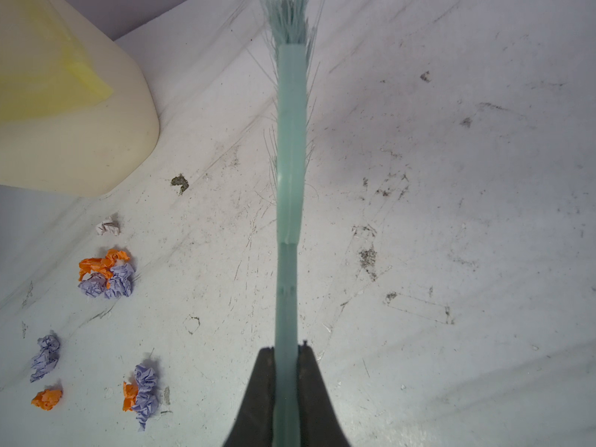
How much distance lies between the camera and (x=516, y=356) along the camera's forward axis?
199 millimetres

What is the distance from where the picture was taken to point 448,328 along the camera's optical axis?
214mm

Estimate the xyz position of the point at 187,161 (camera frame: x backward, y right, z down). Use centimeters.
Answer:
(-32.8, -15.0, -7.8)

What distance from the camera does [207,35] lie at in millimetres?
343

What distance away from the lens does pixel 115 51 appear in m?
0.319

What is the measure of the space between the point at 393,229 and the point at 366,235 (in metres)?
0.024

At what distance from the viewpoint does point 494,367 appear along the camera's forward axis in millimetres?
202

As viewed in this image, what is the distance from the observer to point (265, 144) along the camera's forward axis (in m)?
0.291

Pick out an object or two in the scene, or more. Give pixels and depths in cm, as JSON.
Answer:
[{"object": "mint-green brush", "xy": [289, 155], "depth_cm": 8.7}, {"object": "cream bin", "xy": [46, 155], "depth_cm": 26.2}]

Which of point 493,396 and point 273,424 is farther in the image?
point 493,396

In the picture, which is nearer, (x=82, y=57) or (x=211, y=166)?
(x=82, y=57)

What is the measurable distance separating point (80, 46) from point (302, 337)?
34.3 centimetres

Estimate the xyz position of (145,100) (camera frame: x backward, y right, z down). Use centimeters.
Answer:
(-33.5, -21.4, -16.2)

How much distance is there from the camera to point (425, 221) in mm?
228

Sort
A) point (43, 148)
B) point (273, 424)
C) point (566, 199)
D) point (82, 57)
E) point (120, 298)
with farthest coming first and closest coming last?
point (120, 298) > point (43, 148) > point (82, 57) > point (566, 199) > point (273, 424)

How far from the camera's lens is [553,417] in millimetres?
189

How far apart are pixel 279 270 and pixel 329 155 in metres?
0.196

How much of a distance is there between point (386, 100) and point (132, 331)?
1.327 ft
